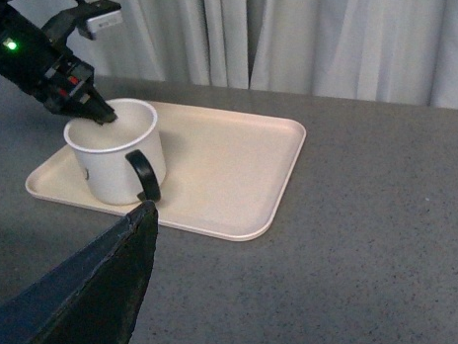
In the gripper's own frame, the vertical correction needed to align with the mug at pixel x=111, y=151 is 15 cm down.
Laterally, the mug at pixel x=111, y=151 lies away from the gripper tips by 19 cm left.
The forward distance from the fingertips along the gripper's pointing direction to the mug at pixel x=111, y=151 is 25 cm.
